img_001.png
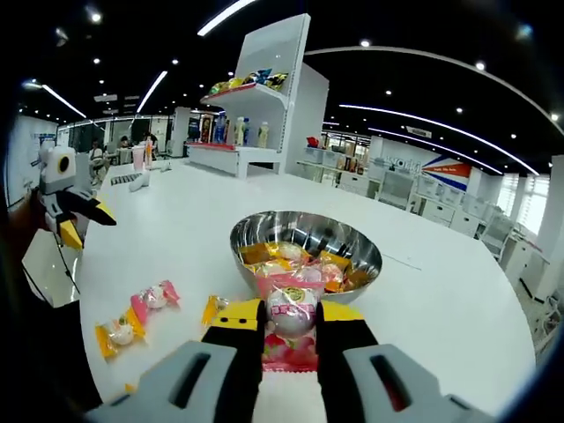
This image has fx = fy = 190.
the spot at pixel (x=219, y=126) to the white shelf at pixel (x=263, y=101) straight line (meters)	0.330
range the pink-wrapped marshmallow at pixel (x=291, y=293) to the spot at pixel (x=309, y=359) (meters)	0.045
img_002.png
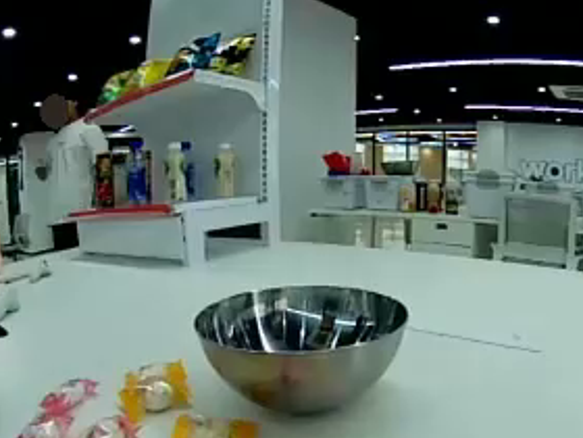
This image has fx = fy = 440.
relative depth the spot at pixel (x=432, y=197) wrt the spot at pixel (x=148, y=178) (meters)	1.255
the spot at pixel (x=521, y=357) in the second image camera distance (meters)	0.463
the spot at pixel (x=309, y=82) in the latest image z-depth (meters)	3.361
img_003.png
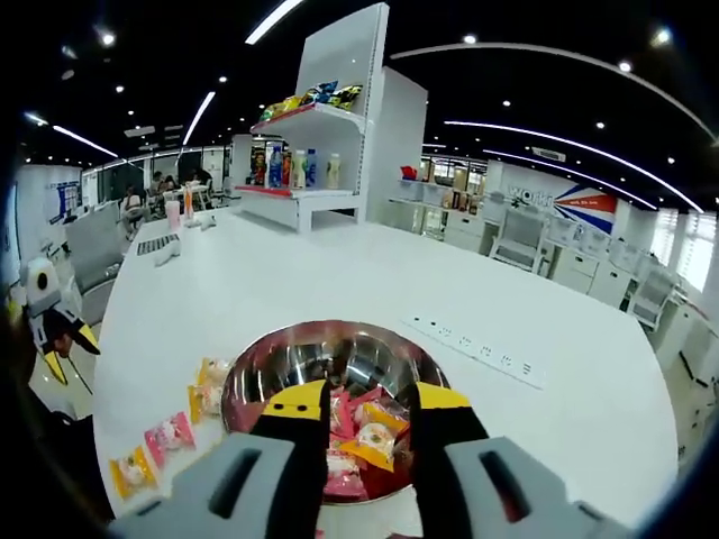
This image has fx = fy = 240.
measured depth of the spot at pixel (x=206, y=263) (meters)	0.577
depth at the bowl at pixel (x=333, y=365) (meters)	0.228
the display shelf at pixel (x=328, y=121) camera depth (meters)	0.908
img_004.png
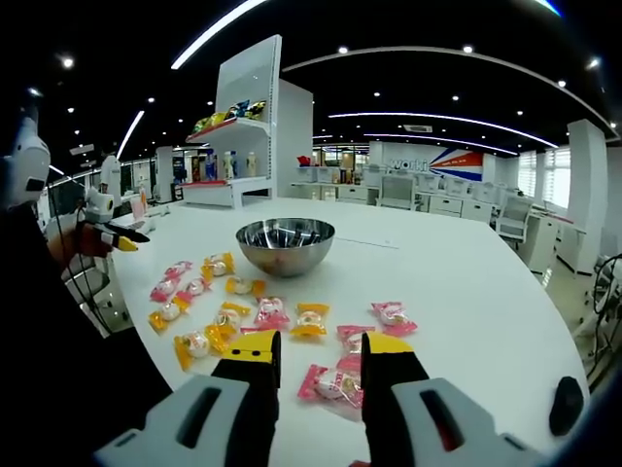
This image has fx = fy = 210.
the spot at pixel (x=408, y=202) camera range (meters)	2.240
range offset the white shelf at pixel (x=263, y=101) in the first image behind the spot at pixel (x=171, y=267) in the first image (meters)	0.792
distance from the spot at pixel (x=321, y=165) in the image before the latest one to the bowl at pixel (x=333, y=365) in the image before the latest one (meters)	1.090
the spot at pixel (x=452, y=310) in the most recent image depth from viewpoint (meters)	0.278
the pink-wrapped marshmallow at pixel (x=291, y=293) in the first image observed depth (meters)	0.111
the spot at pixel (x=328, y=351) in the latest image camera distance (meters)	0.227
